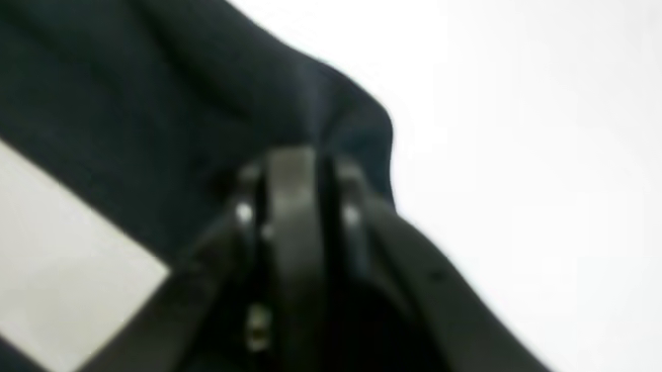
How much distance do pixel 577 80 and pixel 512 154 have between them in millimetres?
41

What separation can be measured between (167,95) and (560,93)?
143 mm

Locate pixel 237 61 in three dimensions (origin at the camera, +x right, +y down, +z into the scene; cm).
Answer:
(-2.9, -3.9, 17.7)

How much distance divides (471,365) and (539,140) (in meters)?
0.160

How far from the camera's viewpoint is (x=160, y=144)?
17.5 cm

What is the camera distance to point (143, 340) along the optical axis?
2.75 inches

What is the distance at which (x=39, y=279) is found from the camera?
16.9cm

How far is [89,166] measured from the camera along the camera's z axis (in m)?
0.169

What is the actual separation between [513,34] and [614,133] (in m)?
0.054

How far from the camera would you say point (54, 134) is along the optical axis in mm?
170

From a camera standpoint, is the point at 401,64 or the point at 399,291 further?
the point at 401,64

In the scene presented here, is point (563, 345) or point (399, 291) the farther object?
point (563, 345)

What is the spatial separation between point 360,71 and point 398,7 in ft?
0.097

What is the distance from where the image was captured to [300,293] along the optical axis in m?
0.100

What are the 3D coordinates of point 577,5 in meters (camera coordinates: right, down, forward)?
(0.096, -0.070, 0.224)

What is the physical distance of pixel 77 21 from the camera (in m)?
0.177

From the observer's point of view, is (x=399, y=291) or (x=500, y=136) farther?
(x=500, y=136)

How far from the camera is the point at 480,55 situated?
21.2 cm

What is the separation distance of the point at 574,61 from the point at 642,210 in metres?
0.062

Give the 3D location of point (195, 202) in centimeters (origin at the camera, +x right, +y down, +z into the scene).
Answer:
(-4.2, 0.5, 17.1)

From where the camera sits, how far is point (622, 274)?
0.659 feet
